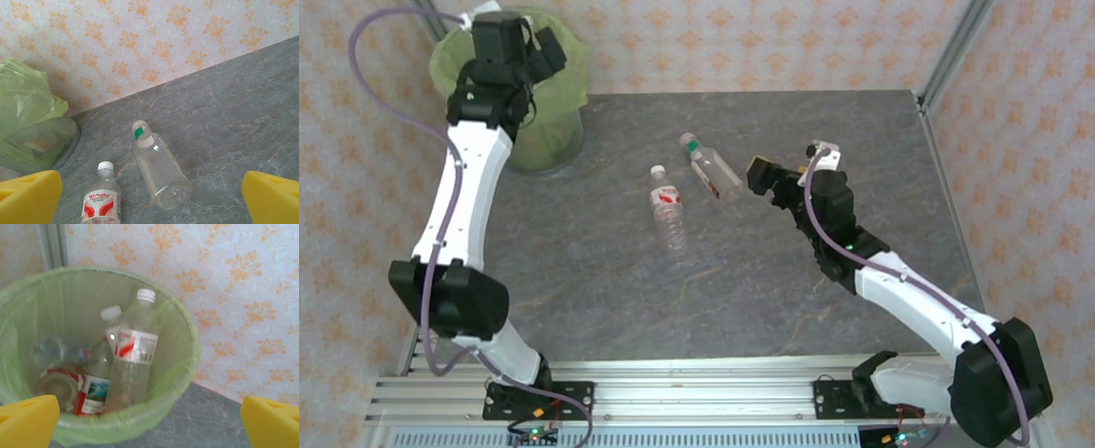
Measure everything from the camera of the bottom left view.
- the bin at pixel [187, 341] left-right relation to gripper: Right
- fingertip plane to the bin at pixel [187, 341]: 0.172 m
